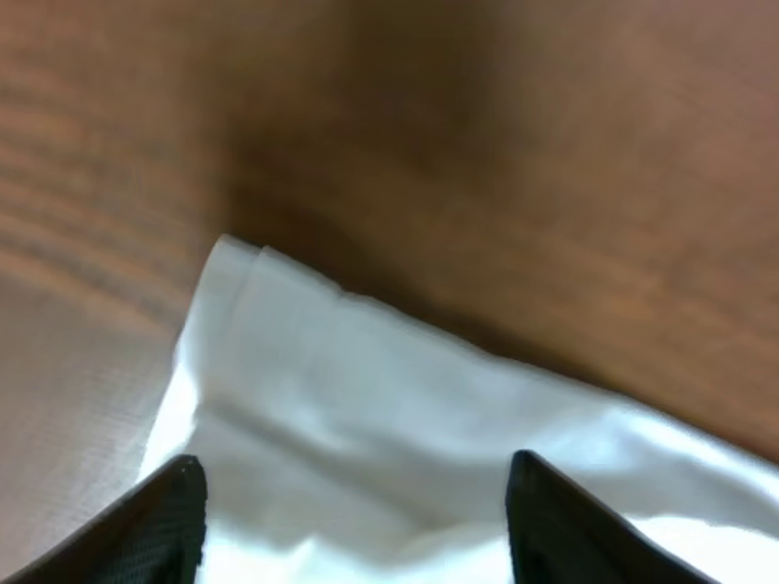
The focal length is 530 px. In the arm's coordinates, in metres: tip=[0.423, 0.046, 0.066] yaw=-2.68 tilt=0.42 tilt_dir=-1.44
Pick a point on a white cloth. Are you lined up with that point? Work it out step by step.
White cloth: at (352, 422)
Going straight down, the gripper lands at: (308, 383)
Offset right in the image ≈ 0.014 m
Offset up in the image ≈ -0.014 m
Image right, in the arm's axes = (cos(yaw), sin(yaw)) = (cos(-2.68), sin(-2.68)) = (-0.895, -0.445)
Image up, in the arm's axes = (-sin(yaw), cos(yaw)) = (0.445, -0.895)
Move = offset right × image right + offset up × image up = 0.014 × (-0.895, -0.445) + (-0.014) × (0.445, -0.895) = (-0.019, 0.006) m
Goal = tip + move = (0.423, 0.046) + (-0.019, 0.006) = (0.404, 0.052) m
Length of the move = √((-0.019)² + 0.006²) = 0.01992 m
Lined up (within 0.02 m)? 0.01992 < 0.02, so yes
